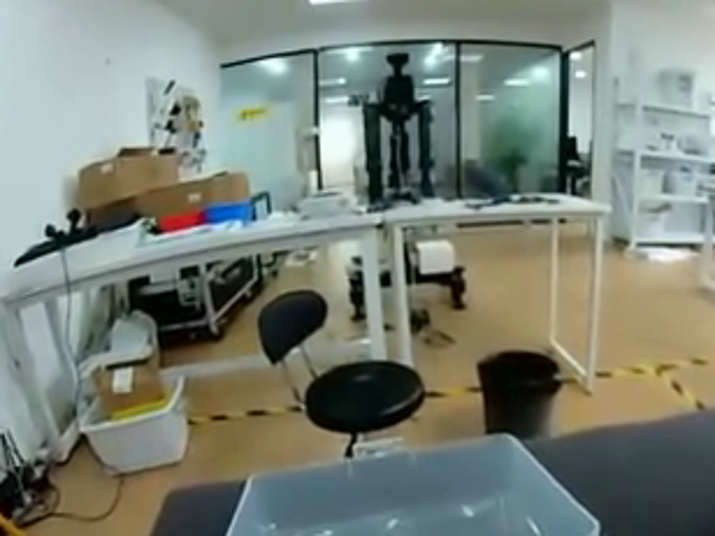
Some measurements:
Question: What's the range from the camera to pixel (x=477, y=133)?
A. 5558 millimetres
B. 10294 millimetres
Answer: A

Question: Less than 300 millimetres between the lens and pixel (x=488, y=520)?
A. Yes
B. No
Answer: A

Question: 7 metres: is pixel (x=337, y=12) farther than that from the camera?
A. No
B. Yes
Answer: A

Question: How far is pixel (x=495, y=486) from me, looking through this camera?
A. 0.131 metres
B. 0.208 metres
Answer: B

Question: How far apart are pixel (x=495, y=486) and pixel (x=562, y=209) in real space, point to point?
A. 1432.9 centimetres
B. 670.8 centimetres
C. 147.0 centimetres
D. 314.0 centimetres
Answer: C

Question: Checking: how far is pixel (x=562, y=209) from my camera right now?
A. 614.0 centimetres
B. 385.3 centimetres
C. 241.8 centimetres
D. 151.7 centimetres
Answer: D

